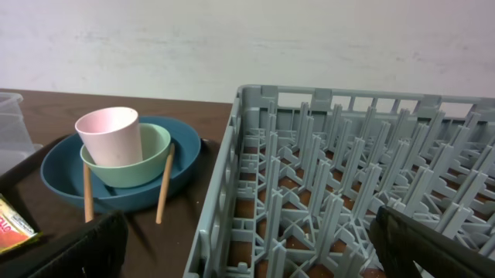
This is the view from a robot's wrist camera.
Query: Scanning the image column by column from left to right, which do you reach first, the snack wrapper or the pink cup?
Result: the snack wrapper
Query: To guard the snack wrapper against a sideways collision with the pink cup, on which side of the snack wrapper should a bumper go, left or right?
Result: right
Query: If the camera rolled a full turn around its lens axis, which side of the image would the dark blue plate located at (x=131, y=199) be on, right or left?
Result: left
